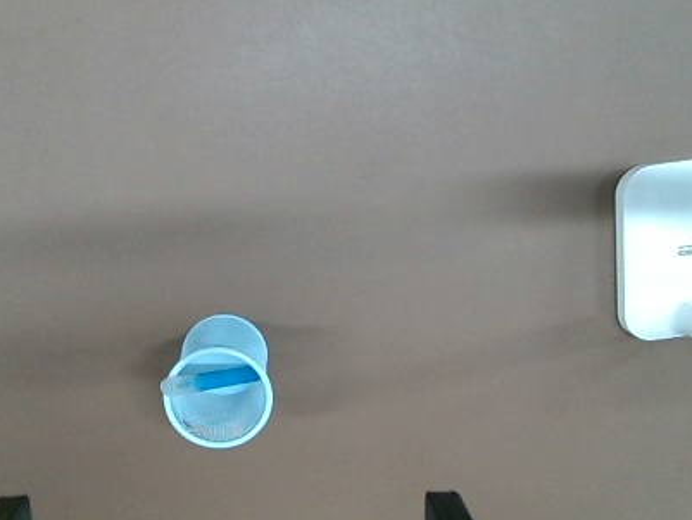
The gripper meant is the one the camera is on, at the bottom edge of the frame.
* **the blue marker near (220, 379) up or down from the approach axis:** down
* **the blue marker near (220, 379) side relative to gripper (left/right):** left
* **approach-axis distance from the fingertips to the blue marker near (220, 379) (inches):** 16.1
